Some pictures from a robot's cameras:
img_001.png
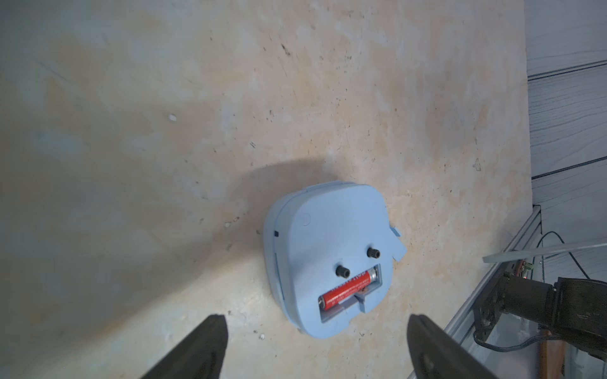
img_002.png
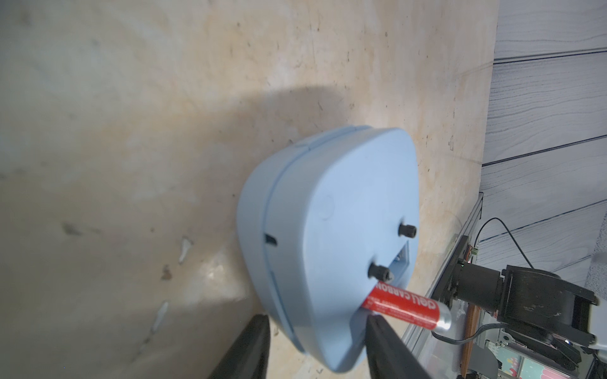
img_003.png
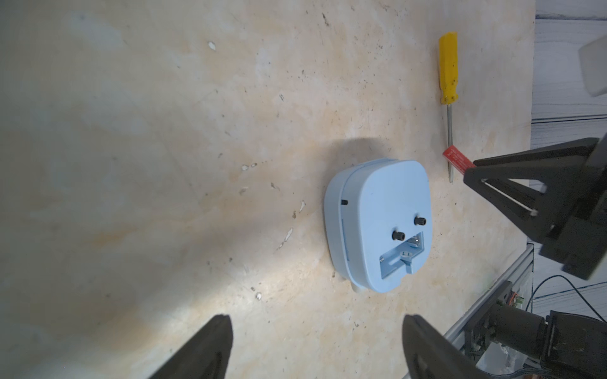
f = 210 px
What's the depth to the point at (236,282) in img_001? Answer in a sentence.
It's 13.9 centimetres away.
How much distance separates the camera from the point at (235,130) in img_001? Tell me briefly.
Around 13.5 centimetres.
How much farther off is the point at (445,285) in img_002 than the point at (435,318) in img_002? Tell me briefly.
by 23.7 centimetres
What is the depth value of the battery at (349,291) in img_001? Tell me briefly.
About 14.4 centimetres.
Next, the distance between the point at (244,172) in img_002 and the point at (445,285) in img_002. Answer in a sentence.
That's roughly 36.3 centimetres.
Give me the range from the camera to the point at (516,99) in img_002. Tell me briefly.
Looks like 47.3 centimetres.
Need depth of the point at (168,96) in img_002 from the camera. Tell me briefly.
Roughly 6.1 centimetres from the viewpoint.
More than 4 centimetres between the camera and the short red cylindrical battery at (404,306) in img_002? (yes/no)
yes
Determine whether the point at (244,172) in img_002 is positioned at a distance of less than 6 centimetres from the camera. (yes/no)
no
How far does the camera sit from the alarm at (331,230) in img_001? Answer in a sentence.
The depth is 13.4 centimetres.
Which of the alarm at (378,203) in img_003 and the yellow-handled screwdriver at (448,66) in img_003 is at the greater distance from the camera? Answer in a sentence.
The yellow-handled screwdriver is the farther one.
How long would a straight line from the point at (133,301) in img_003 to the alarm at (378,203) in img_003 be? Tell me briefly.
14.5 centimetres
